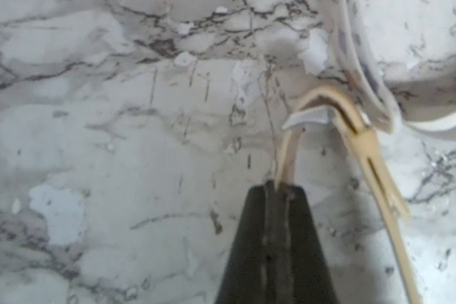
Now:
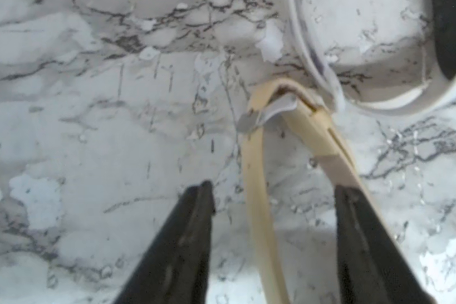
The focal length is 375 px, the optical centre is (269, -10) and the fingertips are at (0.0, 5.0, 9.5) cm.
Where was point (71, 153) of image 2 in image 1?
[97, 163]
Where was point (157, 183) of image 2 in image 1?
[189, 199]
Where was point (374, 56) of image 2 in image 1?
[421, 73]
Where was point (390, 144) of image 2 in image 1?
[435, 167]
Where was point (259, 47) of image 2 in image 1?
[301, 58]
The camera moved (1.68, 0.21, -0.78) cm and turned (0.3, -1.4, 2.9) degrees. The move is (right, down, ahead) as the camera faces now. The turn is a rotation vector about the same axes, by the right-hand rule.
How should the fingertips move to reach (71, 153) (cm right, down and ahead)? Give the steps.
In image 1: (97, 163)
Lens distortion: small
Without the rotation = (97, 163) rotated by (-0.3, 1.4, -2.9) degrees = (116, 172)
Disparity in x = 116 − 71 = 45 px
Pixels from centre = 116 − 269 = -153 px
Depth = (focal length × move right − pixels from centre × move ahead) ÷ disparity = (375 × 1.68 − (-153) × (-0.78)) ÷ 45 = (630 − 119.34) ÷ 45 = 510.66 ÷ 45 = 11.3 cm
Right of the camera ≈ -5.9 cm
Down from the camera ≈ 4.6 cm
From the fingertips = (right, down, depth) − fingertips = (-5.9, 4.6, 11.3) − (0.0, 5.0, 9.5) = (-5.9, -0.4, 1.8) cm
Would closing now pinch that exact spot? no
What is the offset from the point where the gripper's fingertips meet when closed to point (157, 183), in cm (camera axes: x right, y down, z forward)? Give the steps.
In image 1: (189, 199)
Lens distortion: small
Without the rotation = (189, 199) rotated by (-0.3, 1.4, -2.9) degrees = (209, 204)
Disparity in x = 209 − 157 = 52 px
Pixels from centre = 209 − 269 = -60 px
Depth = (focal length × move right − pixels from centre × move ahead) ÷ disparity = (375 × 1.68 − (-60) × (-0.78)) ÷ 52 = (630 − 46.8) ÷ 52 = 583.2 ÷ 52 = 11.2 cm
Right of the camera ≈ -3.3 cm
Down from the camera ≈ 5.4 cm
From the fingertips = (right, down, depth) − fingertips = (-3.3, 5.4, 11.2) − (0.0, 5.0, 9.5) = (-3.3, 0.4, 1.7) cm
Would closing now pinch that exact spot? maybe
